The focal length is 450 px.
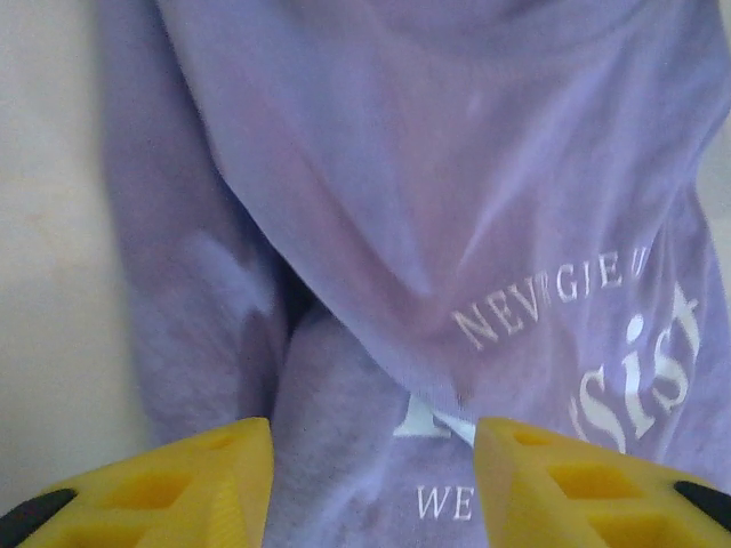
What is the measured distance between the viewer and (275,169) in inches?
4.22

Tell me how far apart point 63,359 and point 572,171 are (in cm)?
16.2

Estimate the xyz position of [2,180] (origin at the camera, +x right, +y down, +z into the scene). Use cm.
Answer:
(-7.8, -2.0, 9.6)

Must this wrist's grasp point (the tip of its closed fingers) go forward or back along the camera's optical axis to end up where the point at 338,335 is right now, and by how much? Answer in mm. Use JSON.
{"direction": "forward", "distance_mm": 19}

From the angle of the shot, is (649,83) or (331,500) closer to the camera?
(331,500)

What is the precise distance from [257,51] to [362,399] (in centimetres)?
8.7

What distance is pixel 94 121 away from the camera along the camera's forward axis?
0.345 feet

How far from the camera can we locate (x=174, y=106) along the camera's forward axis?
10.9 cm

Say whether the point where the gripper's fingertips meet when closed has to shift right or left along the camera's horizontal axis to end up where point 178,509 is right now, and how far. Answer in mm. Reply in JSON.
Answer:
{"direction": "left", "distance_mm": 27}

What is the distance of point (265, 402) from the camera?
11.4 cm

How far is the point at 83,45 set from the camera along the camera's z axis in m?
0.105

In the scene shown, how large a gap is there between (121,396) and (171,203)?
47 millimetres

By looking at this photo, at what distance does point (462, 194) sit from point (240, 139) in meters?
0.062

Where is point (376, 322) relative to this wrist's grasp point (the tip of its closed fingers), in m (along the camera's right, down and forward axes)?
(0.001, -0.023, 0.019)

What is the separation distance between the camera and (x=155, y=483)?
72mm

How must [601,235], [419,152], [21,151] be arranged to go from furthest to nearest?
[601,235] > [419,152] > [21,151]

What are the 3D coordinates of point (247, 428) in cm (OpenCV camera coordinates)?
(-2.3, 2.9, 8.5)

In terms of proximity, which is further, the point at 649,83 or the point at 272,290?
the point at 649,83

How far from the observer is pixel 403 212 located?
12.1cm

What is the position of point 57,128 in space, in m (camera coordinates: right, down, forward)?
(-0.070, -0.033, 0.101)

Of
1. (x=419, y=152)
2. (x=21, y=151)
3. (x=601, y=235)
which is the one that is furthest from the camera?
(x=601, y=235)

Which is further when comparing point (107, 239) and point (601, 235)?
point (601, 235)

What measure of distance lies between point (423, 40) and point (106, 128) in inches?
3.52

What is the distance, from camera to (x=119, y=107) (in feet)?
0.348

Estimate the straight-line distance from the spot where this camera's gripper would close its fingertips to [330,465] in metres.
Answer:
0.020

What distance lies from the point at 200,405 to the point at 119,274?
0.037 metres

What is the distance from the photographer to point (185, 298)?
10.8cm
